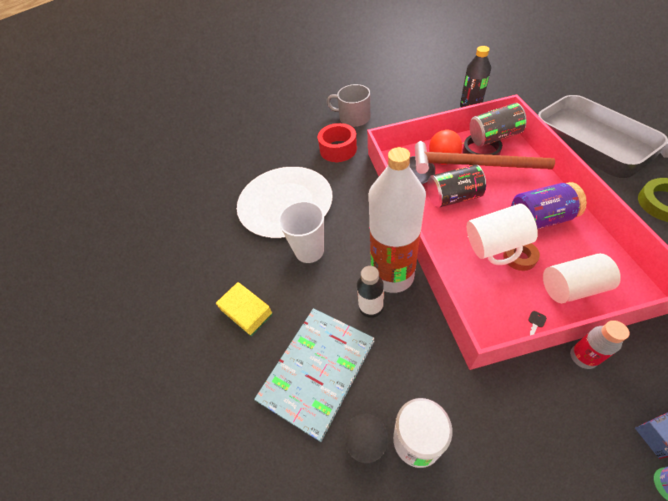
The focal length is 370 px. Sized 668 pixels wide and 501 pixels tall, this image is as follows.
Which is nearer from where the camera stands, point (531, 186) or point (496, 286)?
point (496, 286)

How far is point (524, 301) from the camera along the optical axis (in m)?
0.701

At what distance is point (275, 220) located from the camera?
881 millimetres

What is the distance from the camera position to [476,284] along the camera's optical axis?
0.733 metres

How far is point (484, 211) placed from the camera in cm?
83.7

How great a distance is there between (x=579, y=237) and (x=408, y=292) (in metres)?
0.377

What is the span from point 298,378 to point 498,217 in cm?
45.8

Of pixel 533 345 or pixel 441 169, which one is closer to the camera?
pixel 533 345

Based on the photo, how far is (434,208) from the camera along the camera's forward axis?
85.7cm

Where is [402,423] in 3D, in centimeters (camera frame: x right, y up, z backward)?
(9.3, -23.3, -50.1)

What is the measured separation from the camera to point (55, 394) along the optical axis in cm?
68.8

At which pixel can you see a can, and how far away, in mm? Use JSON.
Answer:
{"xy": [457, 185], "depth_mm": 803}

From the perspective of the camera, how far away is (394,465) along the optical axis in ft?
1.867

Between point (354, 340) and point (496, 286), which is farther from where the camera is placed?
point (496, 286)

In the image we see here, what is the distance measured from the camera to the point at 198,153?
106.8 centimetres

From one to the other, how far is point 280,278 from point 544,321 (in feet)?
1.670

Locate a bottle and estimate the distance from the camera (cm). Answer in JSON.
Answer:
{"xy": [396, 221], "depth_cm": 56.7}

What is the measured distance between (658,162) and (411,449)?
900 millimetres

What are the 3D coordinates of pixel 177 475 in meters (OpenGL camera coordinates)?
(-0.248, -0.356, -0.590)

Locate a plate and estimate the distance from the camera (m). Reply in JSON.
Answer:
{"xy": [278, 194], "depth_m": 0.931}
